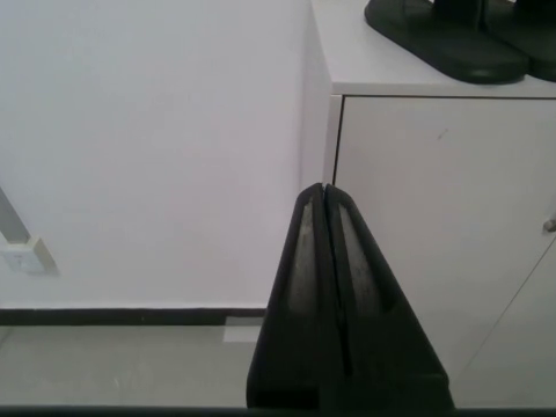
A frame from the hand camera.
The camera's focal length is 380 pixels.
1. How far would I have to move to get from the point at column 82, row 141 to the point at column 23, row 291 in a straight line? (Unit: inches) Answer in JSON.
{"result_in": 17.7}
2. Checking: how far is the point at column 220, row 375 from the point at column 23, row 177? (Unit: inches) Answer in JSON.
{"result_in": 22.2}
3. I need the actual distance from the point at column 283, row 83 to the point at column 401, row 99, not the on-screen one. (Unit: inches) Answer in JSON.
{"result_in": 12.0}
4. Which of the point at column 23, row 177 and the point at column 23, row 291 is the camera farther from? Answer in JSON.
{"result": "point at column 23, row 291"}
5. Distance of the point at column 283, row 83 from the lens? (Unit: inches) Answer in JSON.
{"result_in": 21.9}
